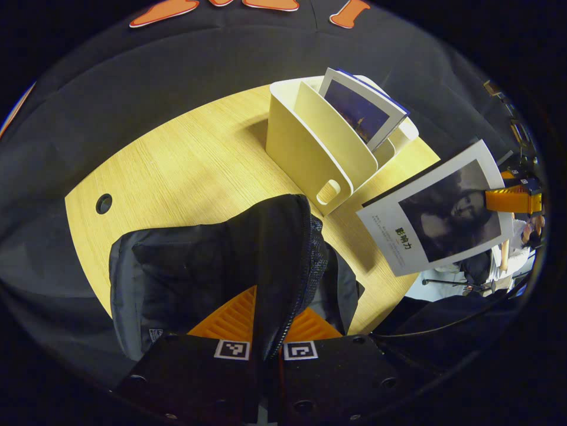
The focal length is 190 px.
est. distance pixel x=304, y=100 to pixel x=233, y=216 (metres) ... 0.297
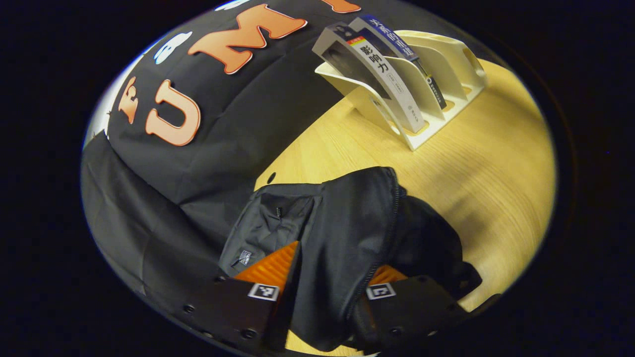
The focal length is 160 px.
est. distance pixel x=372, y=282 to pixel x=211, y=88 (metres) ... 0.688
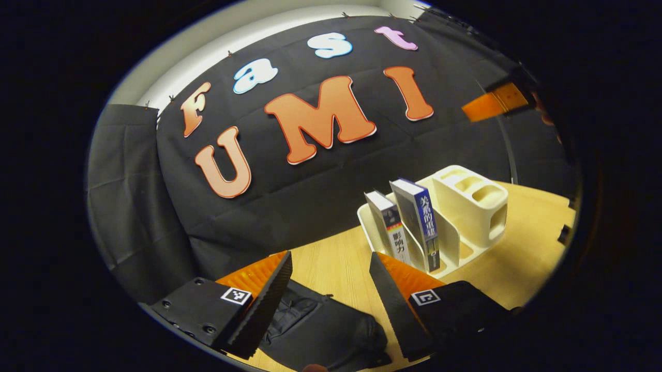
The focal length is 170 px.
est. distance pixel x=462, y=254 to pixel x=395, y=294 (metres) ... 0.393
